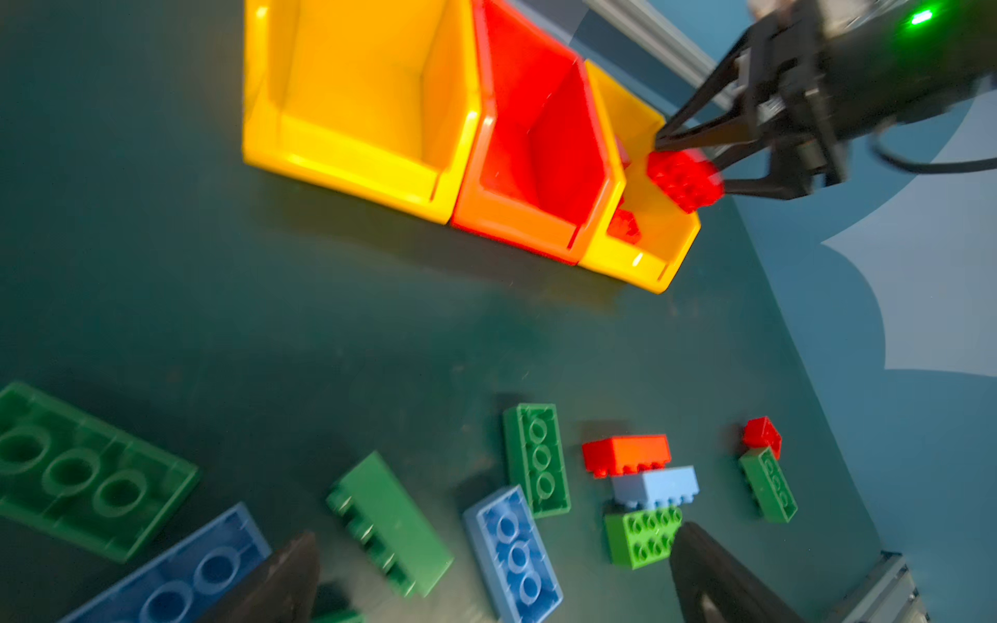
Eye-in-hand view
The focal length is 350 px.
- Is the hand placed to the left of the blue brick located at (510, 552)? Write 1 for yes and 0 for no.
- 1
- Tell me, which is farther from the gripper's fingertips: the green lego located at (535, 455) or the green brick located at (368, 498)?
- the green lego
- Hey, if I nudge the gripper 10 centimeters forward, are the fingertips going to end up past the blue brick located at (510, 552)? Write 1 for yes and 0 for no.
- 1
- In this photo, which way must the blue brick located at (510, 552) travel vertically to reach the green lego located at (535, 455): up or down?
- up
